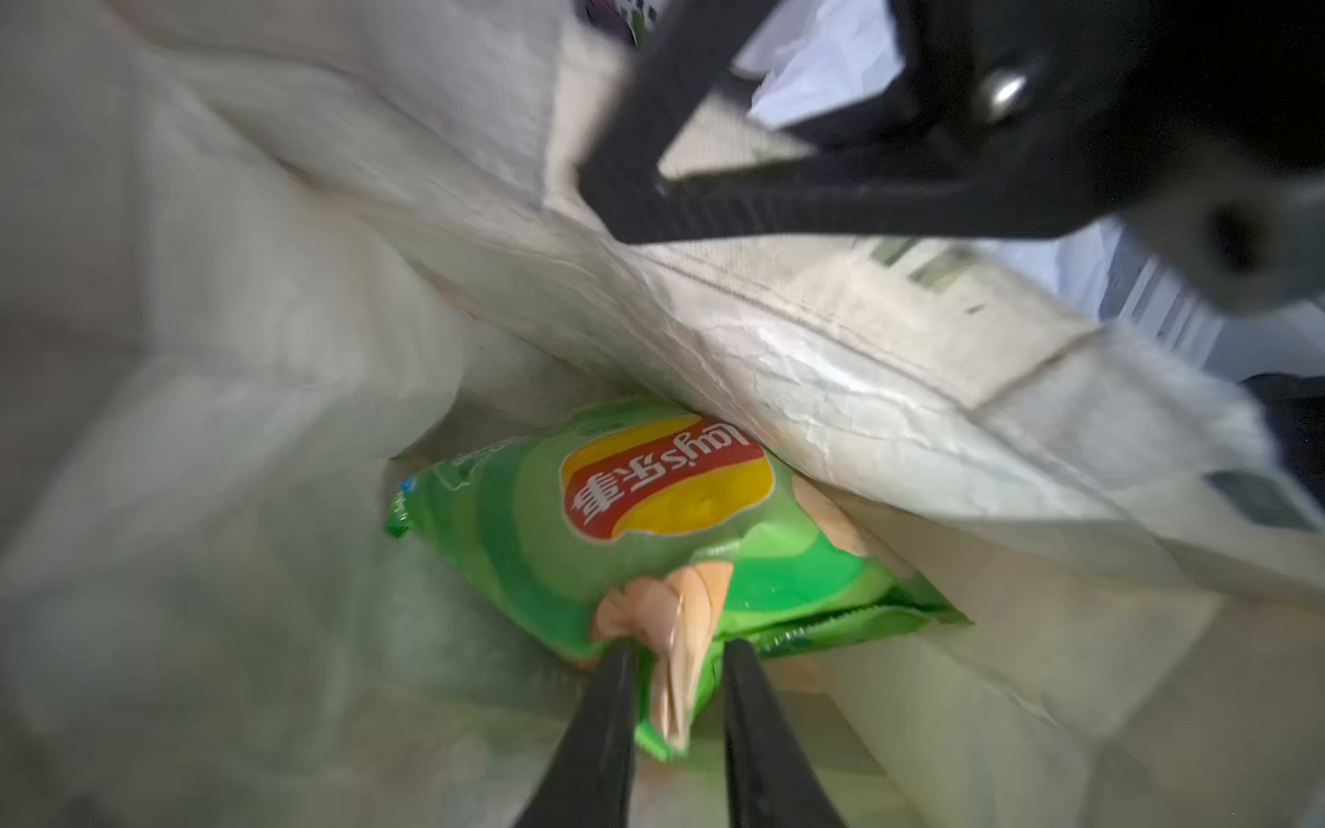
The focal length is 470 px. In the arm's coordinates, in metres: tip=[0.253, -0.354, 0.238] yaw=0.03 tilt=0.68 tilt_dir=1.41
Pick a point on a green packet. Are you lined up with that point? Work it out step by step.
Green packet: at (623, 524)
Spot straight below the gripper: (654, 652)
Offset right in the picture: about -0.006 m
Offset up in the picture: about 0.027 m
Picture right, in the arm's axes = (cos(yaw), sin(yaw)) = (cos(0.03), sin(0.03)) = (1.000, 0.030)
Picture up, in the arm's axes = (-sin(yaw), cos(yaw)) = (-0.030, 1.000)
Move = offset right * picture right + offset up * picture up = -0.006 * (1.000, 0.030) + 0.027 * (-0.030, 1.000) = (-0.007, 0.027) m
Goal = tip + move = (0.253, -0.354) + (-0.007, 0.027) = (0.246, -0.327) m
Distance to move = sqrt((-0.007)^2 + 0.027^2) = 0.028 m
Lined up (within 0.02 m)? 0.028 >= 0.02, so no
